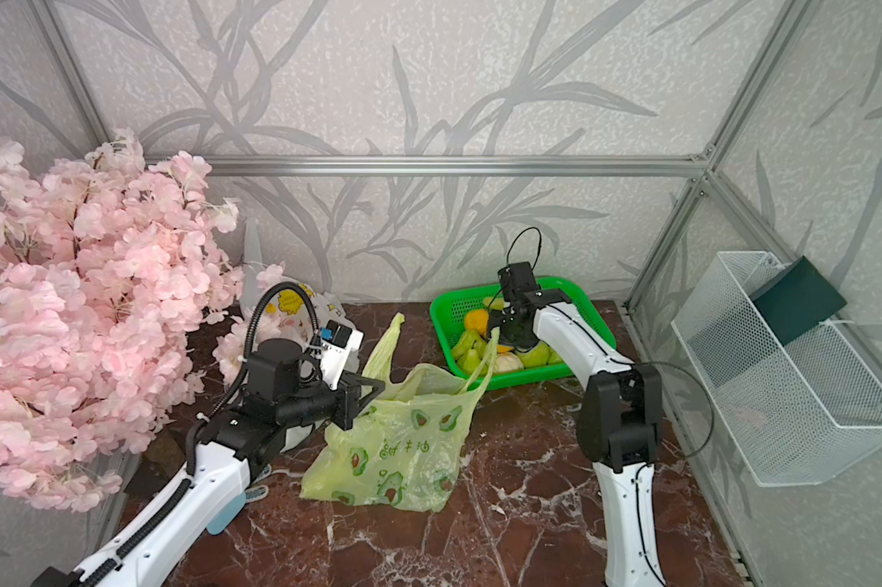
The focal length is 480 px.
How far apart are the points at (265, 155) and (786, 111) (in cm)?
93.8
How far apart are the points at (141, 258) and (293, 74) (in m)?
0.502
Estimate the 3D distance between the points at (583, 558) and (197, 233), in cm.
81.5
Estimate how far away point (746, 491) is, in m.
0.894
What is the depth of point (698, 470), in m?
0.990
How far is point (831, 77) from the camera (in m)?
0.727
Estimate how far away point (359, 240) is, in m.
1.134
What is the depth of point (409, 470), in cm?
81.3
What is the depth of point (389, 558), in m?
0.834
